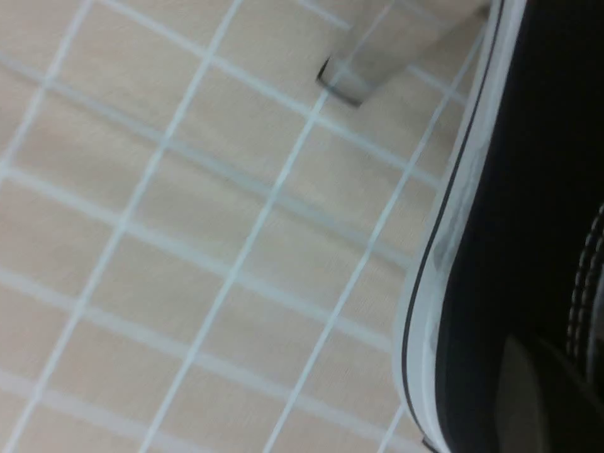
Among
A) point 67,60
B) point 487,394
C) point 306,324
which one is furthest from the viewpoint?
point 306,324

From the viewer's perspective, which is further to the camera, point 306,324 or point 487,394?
point 306,324

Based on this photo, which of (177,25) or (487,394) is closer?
(487,394)

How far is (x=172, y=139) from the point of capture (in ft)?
0.770

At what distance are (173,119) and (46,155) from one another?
5.0cm

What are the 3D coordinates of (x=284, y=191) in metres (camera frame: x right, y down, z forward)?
(-0.008, -0.015, 0.243)

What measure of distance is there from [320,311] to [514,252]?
0.144 meters

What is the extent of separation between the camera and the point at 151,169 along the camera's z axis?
0.769ft

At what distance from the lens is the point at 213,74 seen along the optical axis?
23.5cm

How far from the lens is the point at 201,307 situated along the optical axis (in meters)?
0.242

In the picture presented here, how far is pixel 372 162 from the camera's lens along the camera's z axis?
248mm

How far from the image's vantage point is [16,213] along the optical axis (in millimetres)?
228

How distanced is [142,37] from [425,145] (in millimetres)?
126

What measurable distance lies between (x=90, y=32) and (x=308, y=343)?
15.5 centimetres

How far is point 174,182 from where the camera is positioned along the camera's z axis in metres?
0.236

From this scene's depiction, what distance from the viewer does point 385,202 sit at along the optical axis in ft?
0.821

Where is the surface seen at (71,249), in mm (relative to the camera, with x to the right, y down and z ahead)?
(-92, 9, 232)

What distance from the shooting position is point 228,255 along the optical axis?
0.793 ft

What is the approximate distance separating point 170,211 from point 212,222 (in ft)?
0.057

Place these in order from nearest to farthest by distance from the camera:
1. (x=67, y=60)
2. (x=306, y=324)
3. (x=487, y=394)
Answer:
(x=487, y=394), (x=67, y=60), (x=306, y=324)

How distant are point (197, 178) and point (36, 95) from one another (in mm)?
68

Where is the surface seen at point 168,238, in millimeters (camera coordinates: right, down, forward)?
(-55, 5, 238)

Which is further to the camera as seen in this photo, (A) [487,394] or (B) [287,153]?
(B) [287,153]
